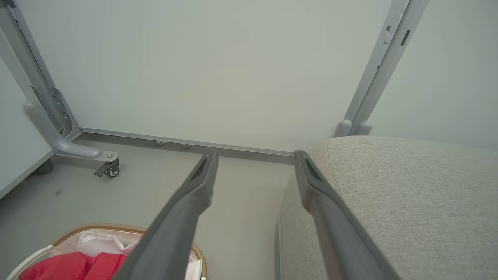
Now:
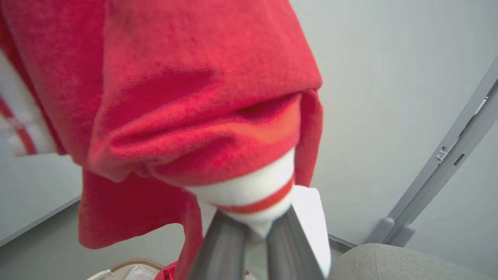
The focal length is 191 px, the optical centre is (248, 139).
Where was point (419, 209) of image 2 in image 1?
[373, 102]
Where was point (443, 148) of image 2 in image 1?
[388, 28]
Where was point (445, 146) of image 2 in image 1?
[390, 25]
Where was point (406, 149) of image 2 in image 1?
[351, 39]
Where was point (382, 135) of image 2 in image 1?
[325, 28]
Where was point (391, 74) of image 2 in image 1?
out of view
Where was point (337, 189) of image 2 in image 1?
[292, 104]
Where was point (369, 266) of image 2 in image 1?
[322, 158]
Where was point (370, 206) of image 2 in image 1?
[326, 113]
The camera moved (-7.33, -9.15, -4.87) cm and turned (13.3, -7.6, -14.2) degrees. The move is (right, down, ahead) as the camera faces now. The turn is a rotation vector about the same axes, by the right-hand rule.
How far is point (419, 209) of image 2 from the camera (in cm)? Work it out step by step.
Match in image 1: (373, 102)
Lens distortion: too large to triangulate
Depth by eye ≈ 55.4 cm
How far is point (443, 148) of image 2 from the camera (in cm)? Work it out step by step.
Match in image 1: (388, 28)
Lens distortion: too large to triangulate
Depth by eye ≈ 48.8 cm
